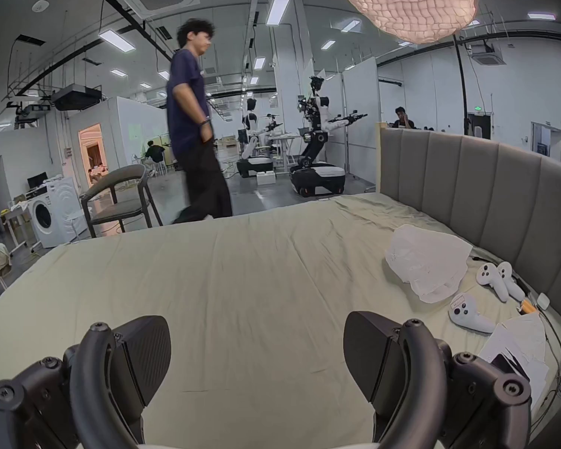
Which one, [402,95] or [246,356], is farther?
[402,95]

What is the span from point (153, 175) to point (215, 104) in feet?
11.199

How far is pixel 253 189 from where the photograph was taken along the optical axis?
327.4 centimetres

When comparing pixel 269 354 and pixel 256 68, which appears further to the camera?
pixel 256 68

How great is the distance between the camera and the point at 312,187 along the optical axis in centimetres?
257.4

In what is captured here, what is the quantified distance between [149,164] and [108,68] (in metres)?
4.173

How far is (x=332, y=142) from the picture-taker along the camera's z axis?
12.466 ft

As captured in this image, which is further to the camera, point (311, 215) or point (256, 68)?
point (256, 68)

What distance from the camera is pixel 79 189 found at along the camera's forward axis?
5.100 m

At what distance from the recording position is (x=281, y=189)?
122.45 inches

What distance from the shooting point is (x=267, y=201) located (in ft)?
8.864

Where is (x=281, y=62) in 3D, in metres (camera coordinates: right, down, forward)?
(0.139, -4.565, 4.850)

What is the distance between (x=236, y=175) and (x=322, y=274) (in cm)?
418.1

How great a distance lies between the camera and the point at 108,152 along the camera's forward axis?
5233 mm

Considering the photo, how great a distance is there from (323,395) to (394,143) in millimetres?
1023

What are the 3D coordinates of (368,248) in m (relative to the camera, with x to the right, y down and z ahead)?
(0.276, 0.075, 0.629)

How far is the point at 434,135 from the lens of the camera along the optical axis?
64.5 centimetres
